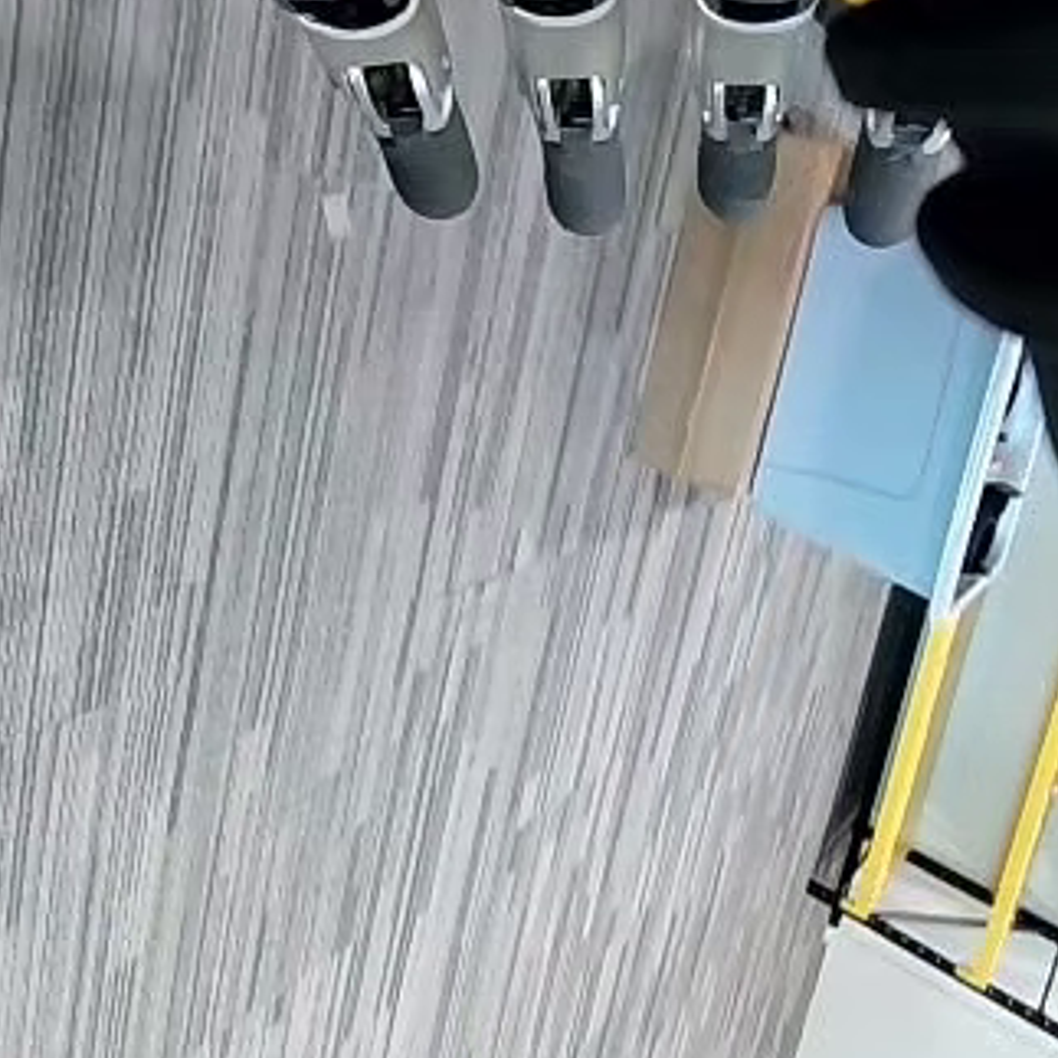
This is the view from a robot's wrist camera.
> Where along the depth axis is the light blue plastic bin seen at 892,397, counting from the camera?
~43.0 inches.
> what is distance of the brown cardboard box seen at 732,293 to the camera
~45.4 inches.
